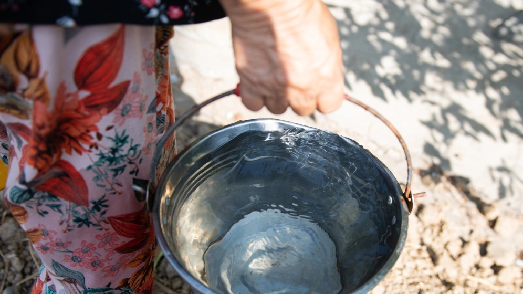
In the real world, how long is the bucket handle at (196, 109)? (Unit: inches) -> 10.0
